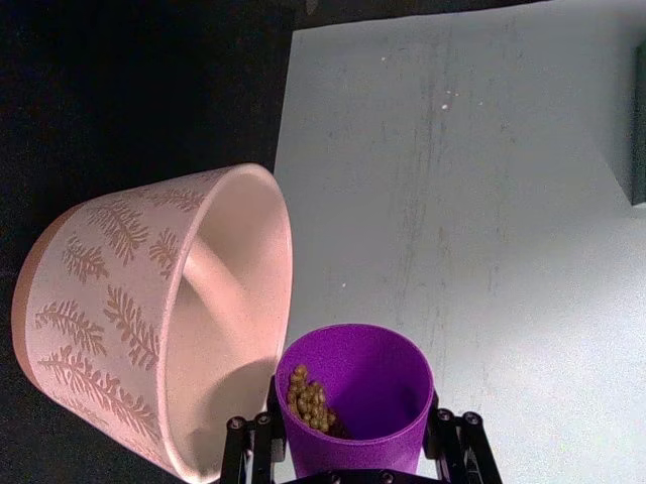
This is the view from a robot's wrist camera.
Q: Tell me the distance between the camera and the beans at [308, 397]. Answer in centimeters.
A: 15.0 centimetres
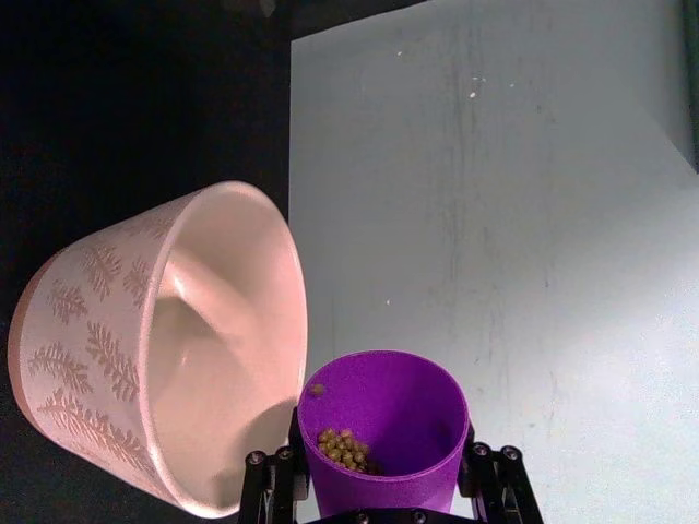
Q: Tell me the distance between the camera and the cup at [382, 430]. Answer in centimeters.
A: 15.9 centimetres
